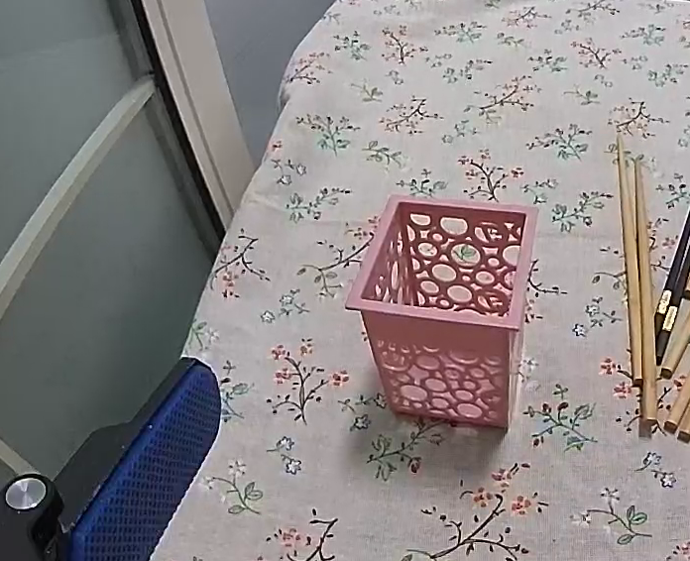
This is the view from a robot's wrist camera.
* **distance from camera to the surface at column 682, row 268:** 14.3 inches
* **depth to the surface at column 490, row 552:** 10.9 inches
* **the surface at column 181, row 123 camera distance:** 17.0 inches
